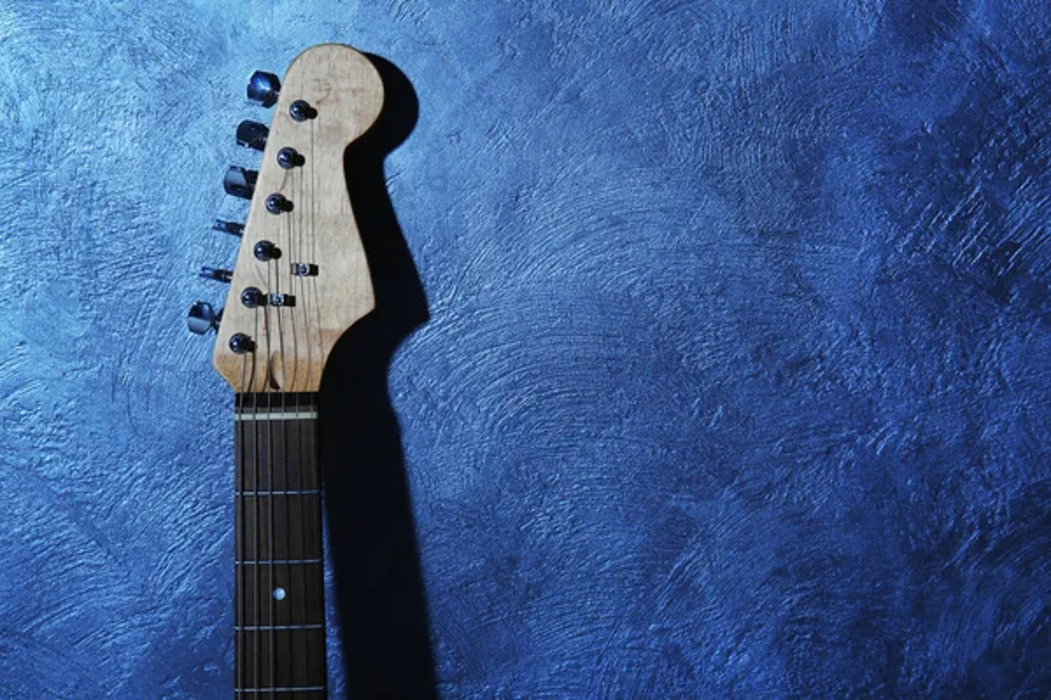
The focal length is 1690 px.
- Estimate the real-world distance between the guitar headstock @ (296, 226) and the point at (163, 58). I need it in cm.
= 12.6
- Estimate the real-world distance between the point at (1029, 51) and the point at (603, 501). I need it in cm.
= 31.9
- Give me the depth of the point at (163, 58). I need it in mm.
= 878
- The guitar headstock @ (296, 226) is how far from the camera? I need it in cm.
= 83.3
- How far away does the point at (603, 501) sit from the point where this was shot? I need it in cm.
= 88.9
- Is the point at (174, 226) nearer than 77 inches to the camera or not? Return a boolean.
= true
